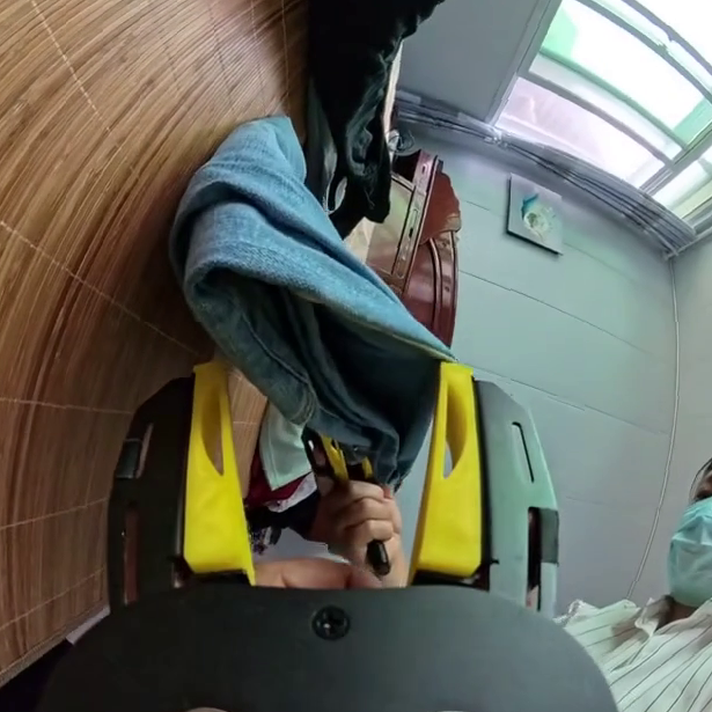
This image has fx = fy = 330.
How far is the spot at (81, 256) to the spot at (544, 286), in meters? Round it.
2.7
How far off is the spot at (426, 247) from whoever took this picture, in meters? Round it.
2.2
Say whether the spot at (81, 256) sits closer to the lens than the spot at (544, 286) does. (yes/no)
yes
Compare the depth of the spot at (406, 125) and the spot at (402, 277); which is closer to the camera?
spot at (402, 277)
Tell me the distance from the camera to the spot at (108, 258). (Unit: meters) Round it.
0.2
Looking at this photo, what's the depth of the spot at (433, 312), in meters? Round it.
2.1
